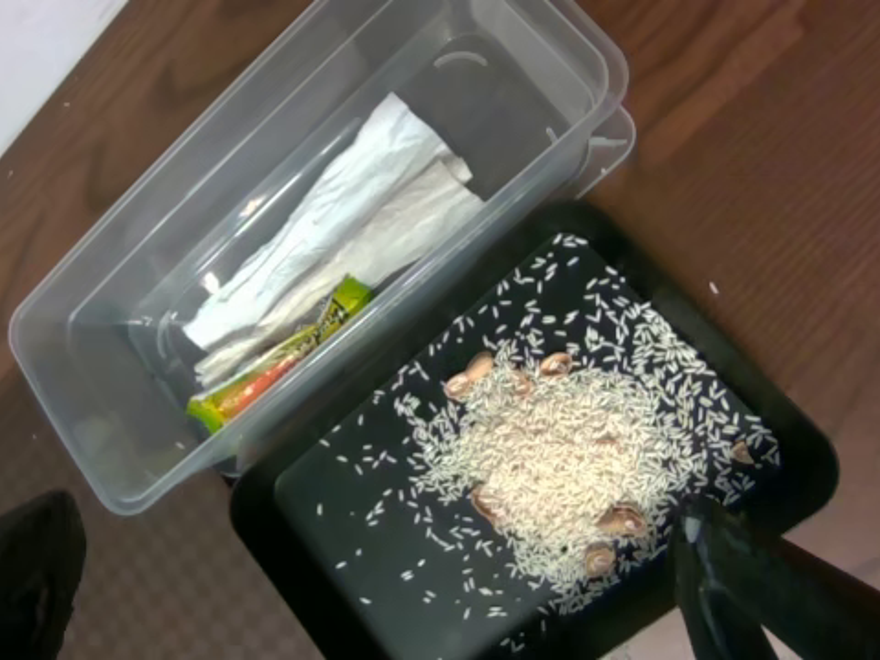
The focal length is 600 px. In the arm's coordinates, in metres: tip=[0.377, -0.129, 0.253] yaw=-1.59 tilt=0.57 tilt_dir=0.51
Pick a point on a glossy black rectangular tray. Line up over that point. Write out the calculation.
Glossy black rectangular tray: at (376, 615)
Spot straight below the gripper: (510, 414)
Gap right in the image: about -0.081 m
Gap up in the image: about -0.124 m
Image right, in the arm's axes = (cos(yaw), sin(yaw)) = (cos(-1.59), sin(-1.59)) = (-0.019, -1.000)
Image up, in the arm's axes = (-sin(yaw), cos(yaw)) = (1.000, -0.019)
Move = gap right * image right + gap up * image up = -0.081 * (-0.019, -1.000) + (-0.124) * (1.000, -0.019) = (-0.122, 0.083) m
New position = tip + move = (0.377, -0.129) + (-0.122, 0.083) = (0.255, -0.046) m
Length of the move = sqrt((-0.122)^2 + 0.083^2) = 0.148 m
Lined up already (within 0.02 m)? 0.148 >= 0.02, so no
